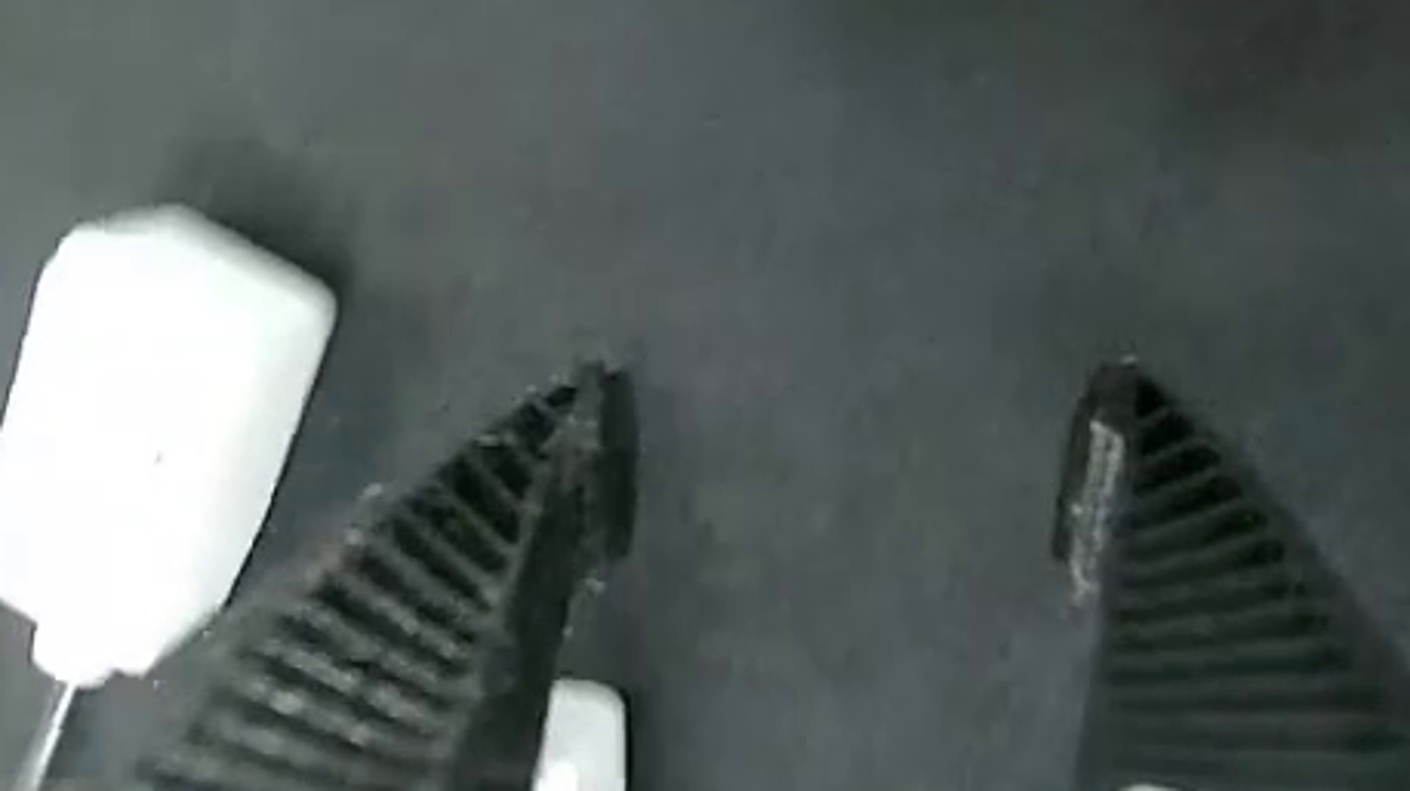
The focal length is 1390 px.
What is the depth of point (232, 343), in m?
0.162
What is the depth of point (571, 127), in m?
0.166
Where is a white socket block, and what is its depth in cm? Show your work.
Location: (155, 438)
Edge pixels: (4, 408), (268, 502)
Size in the image = √((268 - 4)² + (502 - 408)²) = 280 px
Real size ≈ 3.3 cm
Depth = focal length × real size / size in the image = 1390 × 3.3 / 280 = 16.4 cm
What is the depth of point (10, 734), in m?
0.210
